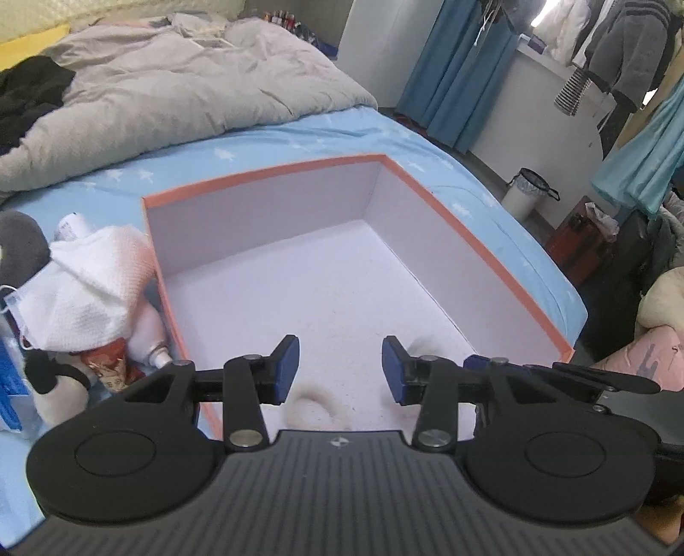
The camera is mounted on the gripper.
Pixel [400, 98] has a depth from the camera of 207.3 centimetres.
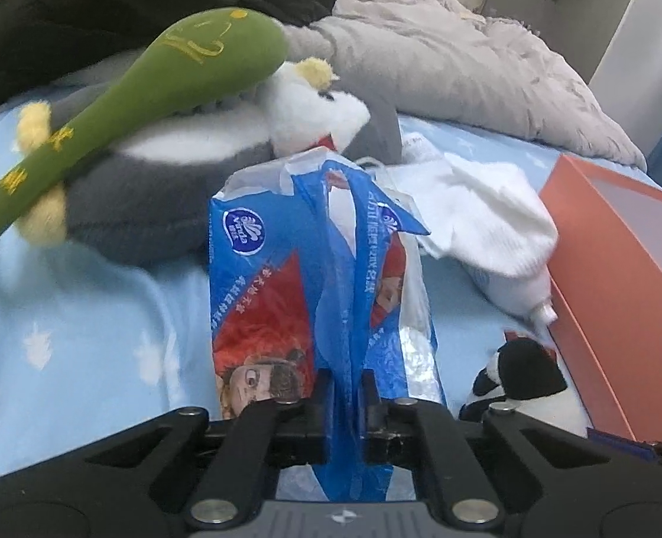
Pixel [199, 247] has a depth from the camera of 29.0 centimetres.
